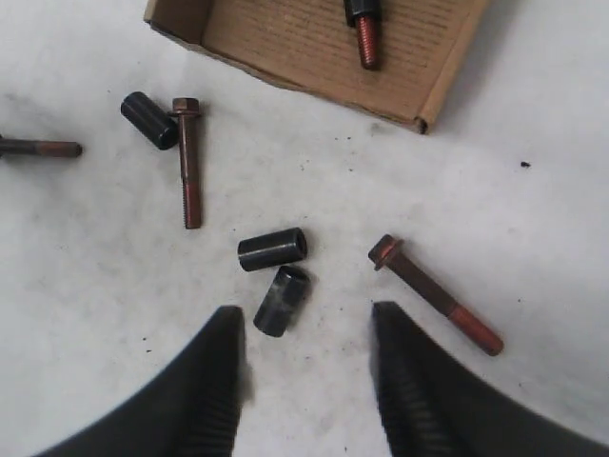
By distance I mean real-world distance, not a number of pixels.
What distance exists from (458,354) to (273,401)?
0.337 feet

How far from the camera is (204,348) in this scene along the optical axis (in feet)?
0.302

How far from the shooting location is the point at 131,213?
287mm

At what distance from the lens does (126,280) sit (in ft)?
0.943

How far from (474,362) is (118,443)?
200mm

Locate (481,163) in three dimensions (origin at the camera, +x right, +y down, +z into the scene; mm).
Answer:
(86, -22, 228)

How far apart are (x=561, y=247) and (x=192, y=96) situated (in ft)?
0.693

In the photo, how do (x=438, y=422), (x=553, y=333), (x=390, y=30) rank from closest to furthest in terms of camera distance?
(x=438, y=422)
(x=553, y=333)
(x=390, y=30)

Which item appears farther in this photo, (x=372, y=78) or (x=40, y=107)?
(x=40, y=107)

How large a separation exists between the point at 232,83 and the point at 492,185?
0.497ft

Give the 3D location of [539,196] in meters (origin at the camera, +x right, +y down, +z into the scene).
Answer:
(0.110, -0.006, 0.220)

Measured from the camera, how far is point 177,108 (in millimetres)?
261

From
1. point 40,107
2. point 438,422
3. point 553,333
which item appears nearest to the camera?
point 438,422

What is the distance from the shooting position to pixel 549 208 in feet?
0.718

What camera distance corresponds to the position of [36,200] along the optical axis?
1.012 ft

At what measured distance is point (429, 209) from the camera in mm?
235

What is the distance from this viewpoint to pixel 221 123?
270 mm

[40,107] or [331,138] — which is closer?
[331,138]

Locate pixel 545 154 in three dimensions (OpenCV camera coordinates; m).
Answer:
(0.112, -0.025, 0.220)

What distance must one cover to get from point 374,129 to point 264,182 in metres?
0.068

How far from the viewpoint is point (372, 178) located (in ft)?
0.799

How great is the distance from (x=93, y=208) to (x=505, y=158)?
0.241m

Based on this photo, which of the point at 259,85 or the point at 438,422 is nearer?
the point at 438,422
